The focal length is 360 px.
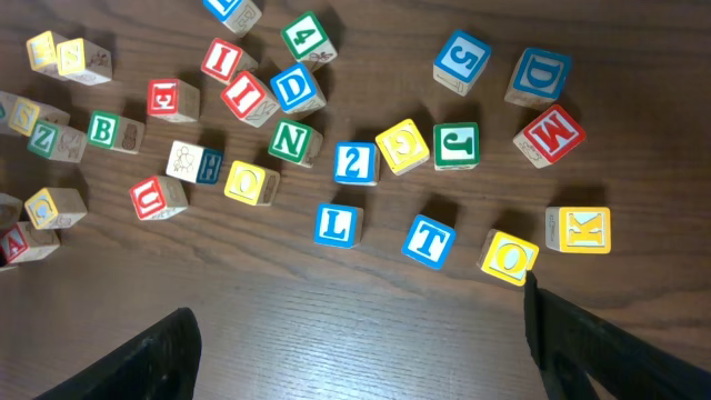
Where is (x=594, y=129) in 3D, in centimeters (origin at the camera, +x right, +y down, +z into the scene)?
(17.8, -5.0, 26.2)

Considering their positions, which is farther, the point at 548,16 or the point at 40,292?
the point at 40,292

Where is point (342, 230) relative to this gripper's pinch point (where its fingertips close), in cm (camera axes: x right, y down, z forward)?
(-0.7, -1.1, 17.4)

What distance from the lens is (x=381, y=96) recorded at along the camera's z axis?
0.30 meters

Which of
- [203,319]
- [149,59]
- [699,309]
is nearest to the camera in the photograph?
[699,309]

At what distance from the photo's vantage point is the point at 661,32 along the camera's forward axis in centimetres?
25.5

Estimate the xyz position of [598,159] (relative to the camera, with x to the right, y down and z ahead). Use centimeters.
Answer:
(18.0, -2.8, 26.1)

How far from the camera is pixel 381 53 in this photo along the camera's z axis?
0.30 m

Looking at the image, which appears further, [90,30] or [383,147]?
[90,30]

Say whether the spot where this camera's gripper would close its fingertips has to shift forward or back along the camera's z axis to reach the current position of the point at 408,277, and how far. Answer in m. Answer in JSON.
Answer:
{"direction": "forward", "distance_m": 0.192}

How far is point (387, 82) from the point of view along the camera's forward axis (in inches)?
11.63

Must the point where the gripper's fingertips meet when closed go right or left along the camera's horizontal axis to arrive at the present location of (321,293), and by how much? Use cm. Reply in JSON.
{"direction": "left", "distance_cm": 2.5}

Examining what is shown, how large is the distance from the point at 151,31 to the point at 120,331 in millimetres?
291

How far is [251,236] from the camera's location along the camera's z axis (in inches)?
12.45

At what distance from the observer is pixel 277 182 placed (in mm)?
310

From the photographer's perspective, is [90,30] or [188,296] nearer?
[188,296]

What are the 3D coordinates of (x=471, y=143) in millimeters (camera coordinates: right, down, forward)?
(83, -38, 251)

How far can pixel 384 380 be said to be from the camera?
28.8 cm

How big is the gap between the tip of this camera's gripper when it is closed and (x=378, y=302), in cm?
20.4

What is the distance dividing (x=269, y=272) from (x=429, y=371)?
153 millimetres

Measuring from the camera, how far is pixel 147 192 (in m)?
0.31

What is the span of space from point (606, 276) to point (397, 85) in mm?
211

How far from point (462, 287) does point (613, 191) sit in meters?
0.13

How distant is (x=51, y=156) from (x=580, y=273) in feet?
1.51

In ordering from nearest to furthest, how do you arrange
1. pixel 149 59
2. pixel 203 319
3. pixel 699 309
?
pixel 699 309 < pixel 203 319 < pixel 149 59

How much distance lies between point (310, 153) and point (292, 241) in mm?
77

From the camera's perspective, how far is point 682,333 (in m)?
0.25
